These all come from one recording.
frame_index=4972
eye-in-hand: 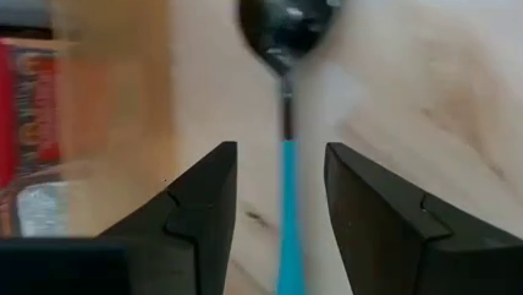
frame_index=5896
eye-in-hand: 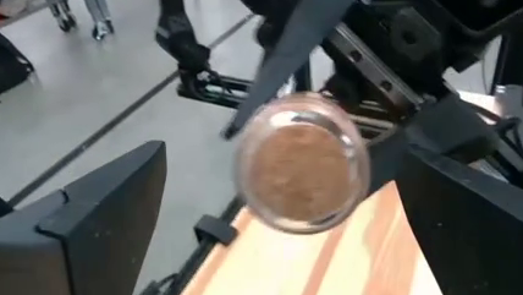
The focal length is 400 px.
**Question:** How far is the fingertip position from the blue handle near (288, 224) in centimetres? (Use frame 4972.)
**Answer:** Approx. 6.7 centimetres.

